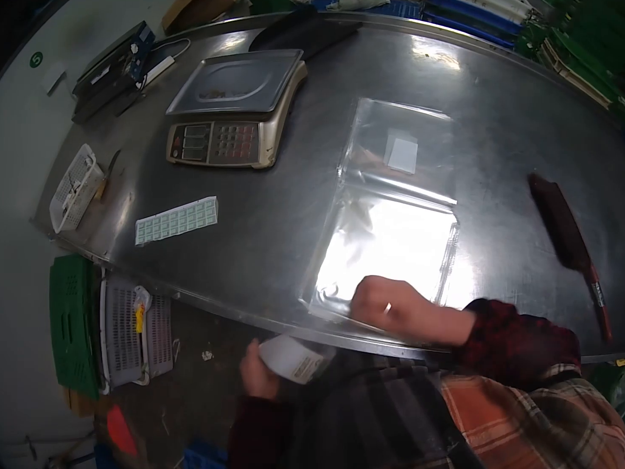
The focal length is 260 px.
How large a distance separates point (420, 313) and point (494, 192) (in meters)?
0.427

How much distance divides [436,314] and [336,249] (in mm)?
268

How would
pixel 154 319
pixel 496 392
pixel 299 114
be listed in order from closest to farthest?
1. pixel 496 392
2. pixel 299 114
3. pixel 154 319

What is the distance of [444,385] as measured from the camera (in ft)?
0.691

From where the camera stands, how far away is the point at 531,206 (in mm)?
478

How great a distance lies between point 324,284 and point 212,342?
3.539ft

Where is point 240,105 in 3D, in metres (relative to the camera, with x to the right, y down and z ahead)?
(-0.172, -0.298, 0.537)

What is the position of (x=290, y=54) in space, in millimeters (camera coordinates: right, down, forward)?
(-68, -477, 570)

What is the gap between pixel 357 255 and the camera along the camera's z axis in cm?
50.4

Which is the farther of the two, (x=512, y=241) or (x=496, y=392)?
(x=512, y=241)

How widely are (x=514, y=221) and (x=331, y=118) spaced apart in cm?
51.6

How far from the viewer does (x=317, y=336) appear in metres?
0.442

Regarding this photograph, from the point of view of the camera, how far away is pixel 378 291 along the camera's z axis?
27.1 cm

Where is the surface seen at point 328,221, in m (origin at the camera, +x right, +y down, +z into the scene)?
(0.033, -0.026, 0.536)

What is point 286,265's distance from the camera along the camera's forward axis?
523mm

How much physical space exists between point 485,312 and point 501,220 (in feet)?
1.109

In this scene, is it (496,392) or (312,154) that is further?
(312,154)

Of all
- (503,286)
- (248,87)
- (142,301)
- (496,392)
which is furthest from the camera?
(142,301)

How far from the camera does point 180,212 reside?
23.48 inches

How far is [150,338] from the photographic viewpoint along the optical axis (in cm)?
106.0

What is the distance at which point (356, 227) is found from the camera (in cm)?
52.6

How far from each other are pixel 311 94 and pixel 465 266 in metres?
0.586
